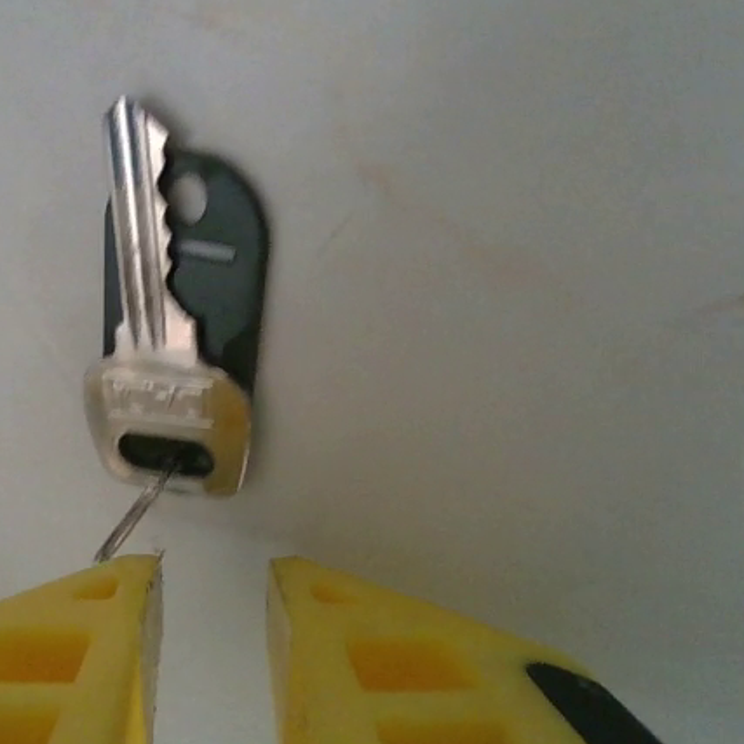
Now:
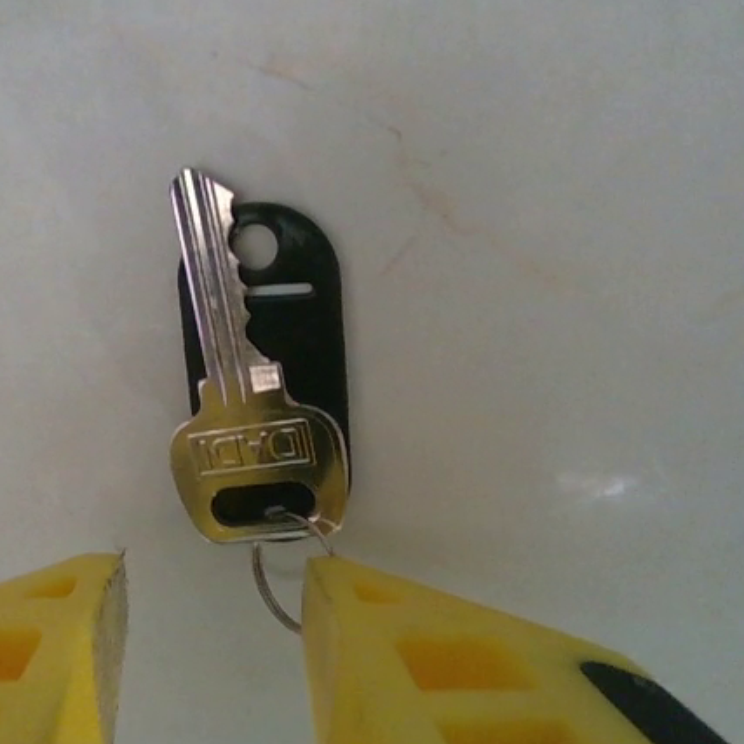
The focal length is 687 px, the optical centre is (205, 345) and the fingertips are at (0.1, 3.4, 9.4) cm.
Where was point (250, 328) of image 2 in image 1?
[171, 279]
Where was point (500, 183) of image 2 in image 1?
[444, 156]
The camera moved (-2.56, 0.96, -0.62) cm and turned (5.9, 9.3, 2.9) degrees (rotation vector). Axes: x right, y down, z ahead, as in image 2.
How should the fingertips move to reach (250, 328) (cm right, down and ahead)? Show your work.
Match in image 1: (171, 279)
Lens distortion: small
Without the rotation = (171, 279) rotated by (-5.9, -9.3, -2.9) degrees = (56, 354)
Shift in x = 56 − 250 = -194 px
Pixels from centre = 56 − 205 = -149 px
Depth = (focal length × move right − pixels from centre × move ahead) / shift = (687 × (-2.56) − (-149) × (-0.62)) / (-194) = (-1758.72 − 92.38) / (-194) = -1851.1 / (-194) = 9.5 cm
Right of the camera = (x − centre x) × depth / focal length = (250 − 205) × 9.5 / 687 = 0.6 cm
Down from the camera = (y − centre y) × depth / focal length = (328 − 345) × 9.5 / 687 = -0.2 cm
From the fingertips = (right, down, depth) − fingertips = (0.6, -0.2, 9.5) − (0.1, 3.4, 9.4) = (0.5, -3.6, 0.1) cm
Between the fingers? no
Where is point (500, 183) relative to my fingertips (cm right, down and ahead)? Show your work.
Match in image 1: (444, 156)
Lens distortion: small
Without the rotation = (444, 156) rotated by (-5.9, -9.3, -2.9) degrees = (313, 228)
Shift in x = 313 − 500 = -187 px
Pixels from centre = 313 − 205 = 108 px
Depth = (focal length × move right − pixels from centre × move ahead) / shift = (687 × (-2.56) − 108 × (-0.62)) / (-187) = (-1758.72 − (-66.96)) / (-187) = -1691.76 / (-187) = 9.0 cm
Right of the camera = (x − centre x) × depth / focal length = (500 − 205) × 9.0 / 687 = 3.9 cm
Down from the camera = (y − centre y) × depth / focal length = (183 − 345) × 9.0 / 687 = -2.1 cm
From the fingertips = (right, down, depth) − fingertips = (3.9, -2.1, 9.0) − (0.1, 3.4, 9.4) = (3.8, -5.5, -0.4) cm
Between the fingers? no
